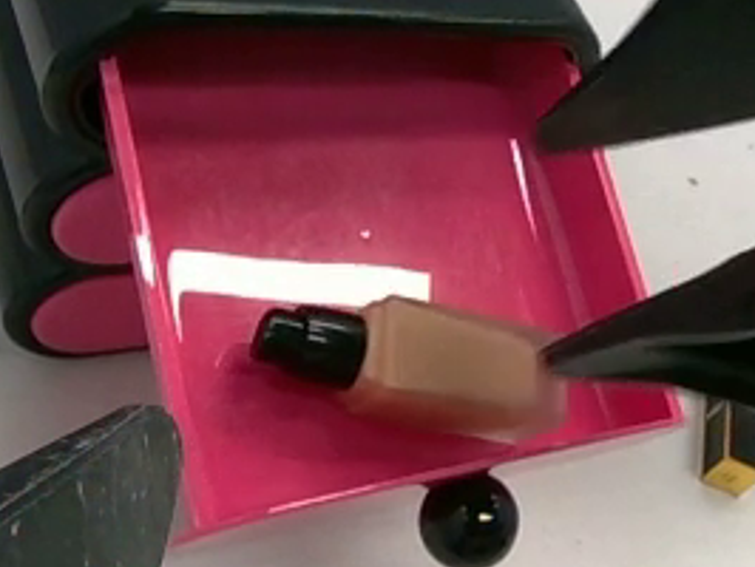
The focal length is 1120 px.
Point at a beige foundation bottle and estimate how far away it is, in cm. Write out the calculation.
Pixel: (418, 367)
Edge pixels: (258, 328), (562, 398)
Span in pixels = √((562 - 258)² + (398 - 328)²) = 312 px
Real span ≈ 9.7 cm
Distance = focal length × real span / span in pixels = 1120 × 9.7 / 312 = 34.8 cm
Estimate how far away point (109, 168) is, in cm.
34.4
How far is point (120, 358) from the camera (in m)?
0.446
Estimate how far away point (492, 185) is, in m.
0.406
